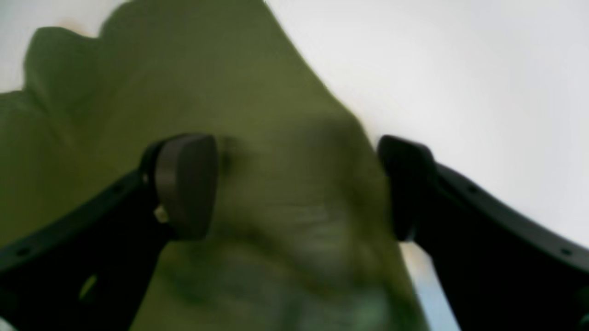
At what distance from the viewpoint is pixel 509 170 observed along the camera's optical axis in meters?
0.109

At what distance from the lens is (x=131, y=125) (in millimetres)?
133

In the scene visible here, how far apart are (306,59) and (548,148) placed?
0.118m

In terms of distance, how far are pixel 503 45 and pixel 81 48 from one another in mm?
220

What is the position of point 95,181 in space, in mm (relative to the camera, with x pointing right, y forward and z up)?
(-107, 135, -9)

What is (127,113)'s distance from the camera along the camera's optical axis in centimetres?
13.4

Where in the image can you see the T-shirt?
[185,68]

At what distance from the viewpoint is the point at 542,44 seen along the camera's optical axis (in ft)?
0.359

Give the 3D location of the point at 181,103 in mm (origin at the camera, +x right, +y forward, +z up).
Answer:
(-58, 127, 31)

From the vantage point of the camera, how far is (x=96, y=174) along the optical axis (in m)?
0.135

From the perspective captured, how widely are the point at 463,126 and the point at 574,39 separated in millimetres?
57

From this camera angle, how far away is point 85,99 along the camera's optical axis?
0.458 ft

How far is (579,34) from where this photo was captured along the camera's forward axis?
0.105m

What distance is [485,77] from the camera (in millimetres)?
115

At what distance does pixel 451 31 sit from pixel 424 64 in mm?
20
